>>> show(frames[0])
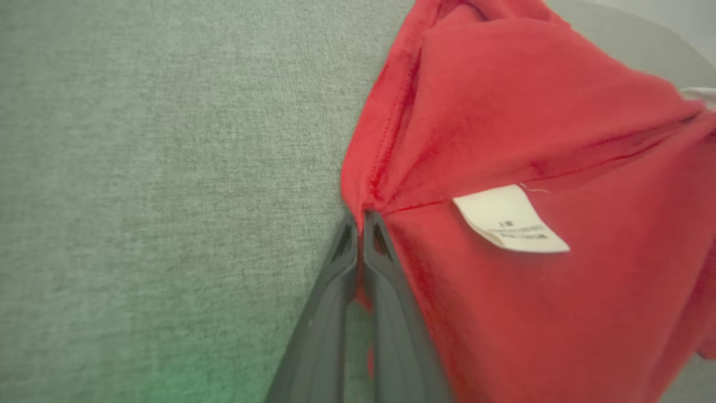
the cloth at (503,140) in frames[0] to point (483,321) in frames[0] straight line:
7.6 centimetres
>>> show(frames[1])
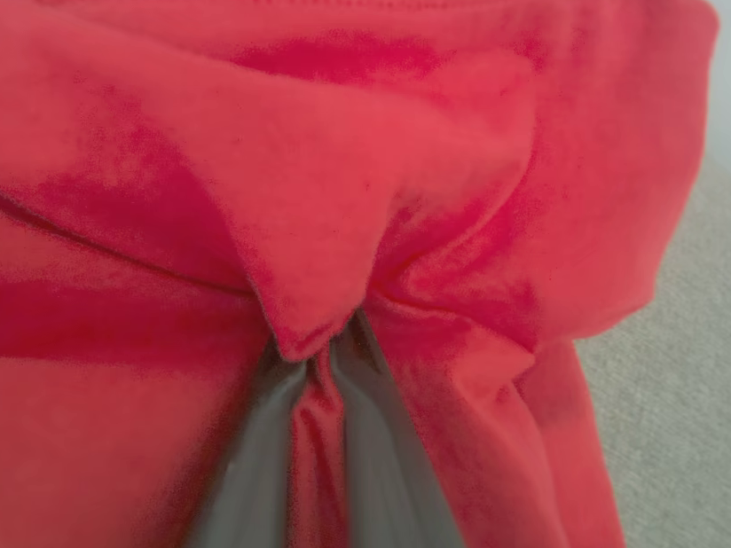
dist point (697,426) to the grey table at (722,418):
1.3 centimetres
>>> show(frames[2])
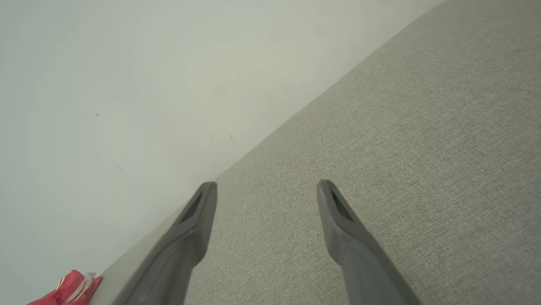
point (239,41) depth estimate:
56.8 centimetres
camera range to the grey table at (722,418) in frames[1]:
15.0 centimetres
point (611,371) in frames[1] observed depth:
14.0 centimetres
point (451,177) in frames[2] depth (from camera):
17.8 centimetres
